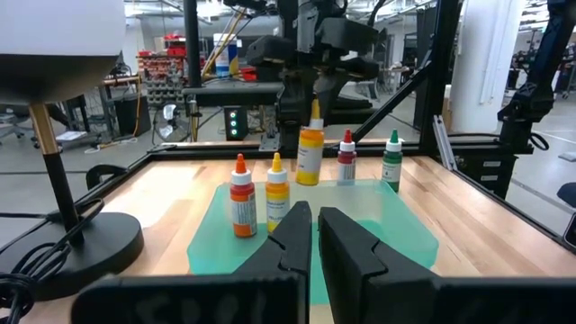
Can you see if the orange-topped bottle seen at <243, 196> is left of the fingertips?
yes

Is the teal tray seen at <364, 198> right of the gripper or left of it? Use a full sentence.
Aligning the TCP with the teal tray seen at <364, 198> requires a shift to the right.

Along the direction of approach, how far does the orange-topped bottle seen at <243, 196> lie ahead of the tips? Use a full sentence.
The forward distance from the fingertips along the gripper's axis to the orange-topped bottle seen at <243, 196> is 28.6 cm.

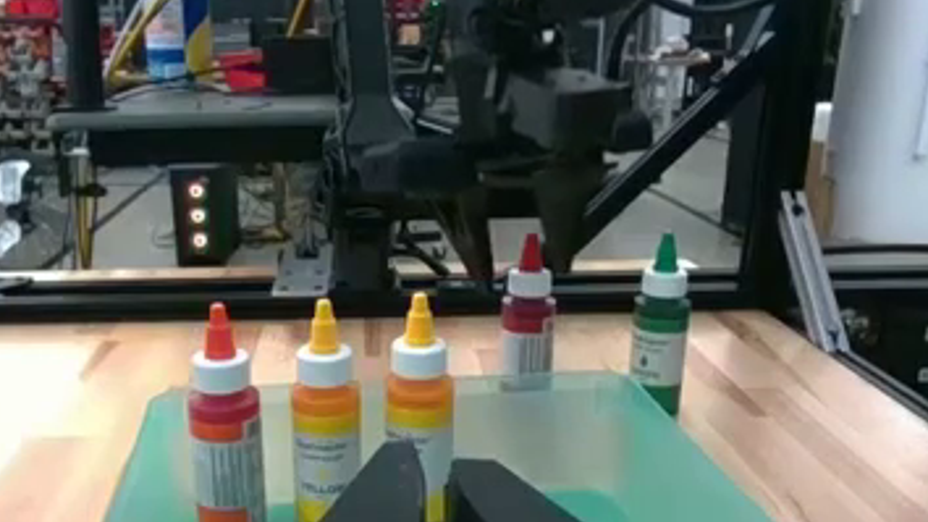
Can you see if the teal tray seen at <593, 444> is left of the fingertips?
no

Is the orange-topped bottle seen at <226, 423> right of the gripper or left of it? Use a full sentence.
Aligning the TCP with the orange-topped bottle seen at <226, 423> requires a shift to the left.

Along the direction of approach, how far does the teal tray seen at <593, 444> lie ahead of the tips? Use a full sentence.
The forward distance from the fingertips along the gripper's axis to the teal tray seen at <593, 444> is 34.5 cm.

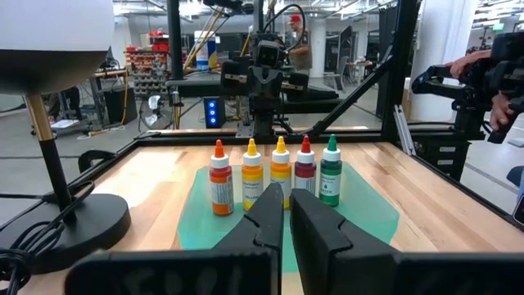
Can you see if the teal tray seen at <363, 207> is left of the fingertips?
no

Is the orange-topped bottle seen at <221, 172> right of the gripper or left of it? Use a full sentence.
Aligning the TCP with the orange-topped bottle seen at <221, 172> requires a shift to the left.

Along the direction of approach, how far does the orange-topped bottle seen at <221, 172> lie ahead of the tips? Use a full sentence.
The forward distance from the fingertips along the gripper's axis to the orange-topped bottle seen at <221, 172> is 28.6 cm.

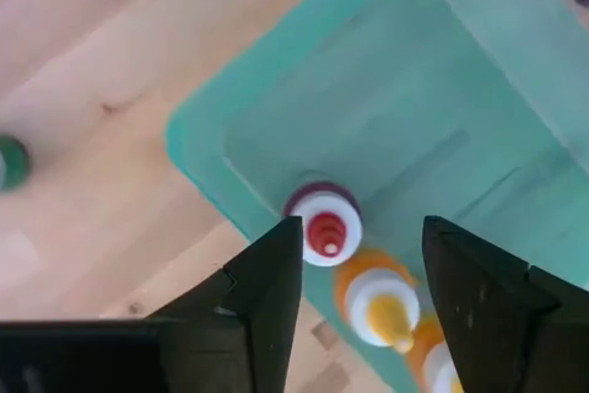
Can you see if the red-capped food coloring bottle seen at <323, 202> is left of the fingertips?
yes

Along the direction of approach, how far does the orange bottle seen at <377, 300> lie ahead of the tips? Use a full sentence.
The forward distance from the fingertips along the gripper's axis to the orange bottle seen at <377, 300> is 2.9 cm.

